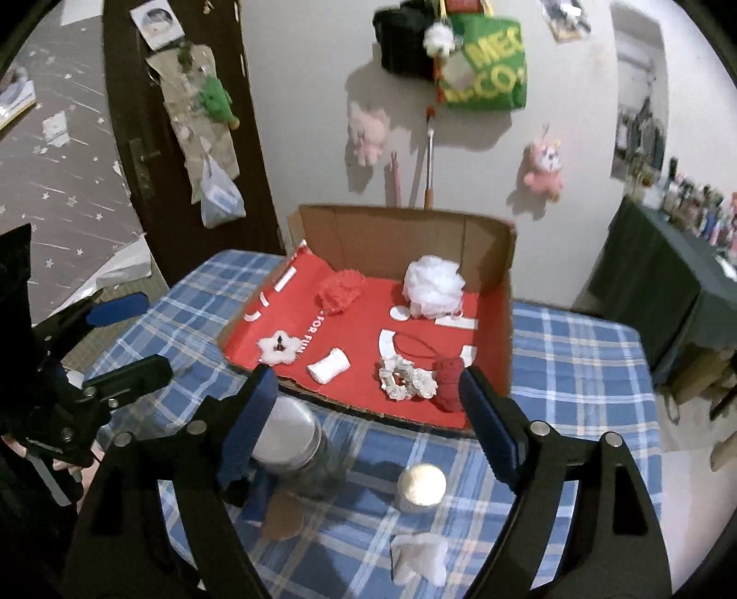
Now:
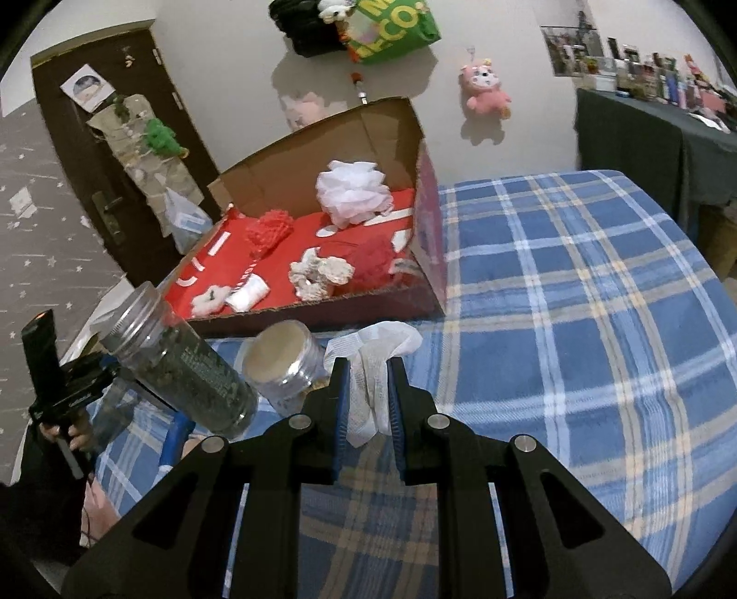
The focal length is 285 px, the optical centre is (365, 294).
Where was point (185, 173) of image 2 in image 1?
[229, 143]
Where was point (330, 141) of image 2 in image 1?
[427, 230]
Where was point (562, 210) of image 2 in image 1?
[585, 367]
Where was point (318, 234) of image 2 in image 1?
[391, 313]
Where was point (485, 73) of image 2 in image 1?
[551, 155]
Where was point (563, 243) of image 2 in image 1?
[576, 401]
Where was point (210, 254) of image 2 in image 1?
[276, 289]
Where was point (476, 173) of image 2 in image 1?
hidden
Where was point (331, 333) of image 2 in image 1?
[413, 434]
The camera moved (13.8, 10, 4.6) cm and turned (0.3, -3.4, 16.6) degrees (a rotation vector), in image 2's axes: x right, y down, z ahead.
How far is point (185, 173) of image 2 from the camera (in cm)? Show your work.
Match in image 1: (229, 143)
Lens distortion: too large to triangulate
Depth: about 113.1 cm
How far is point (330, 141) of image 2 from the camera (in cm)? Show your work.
Match in image 1: (427, 230)
Lens distortion: too large to triangulate
Depth: about 36.8 cm
